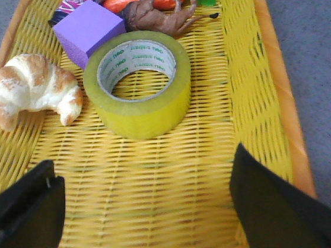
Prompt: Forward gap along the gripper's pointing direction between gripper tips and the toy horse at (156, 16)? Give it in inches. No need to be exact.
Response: 11 in in the pointing direction.

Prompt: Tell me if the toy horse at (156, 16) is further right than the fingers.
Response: yes

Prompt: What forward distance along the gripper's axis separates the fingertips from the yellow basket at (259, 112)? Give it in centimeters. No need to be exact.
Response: Roughly 14 cm ahead of the tips.

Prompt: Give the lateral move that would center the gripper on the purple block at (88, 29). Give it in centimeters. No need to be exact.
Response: About 6 cm left, I think.

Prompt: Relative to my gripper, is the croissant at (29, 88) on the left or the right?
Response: The answer is left.

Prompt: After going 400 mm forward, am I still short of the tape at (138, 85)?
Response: no

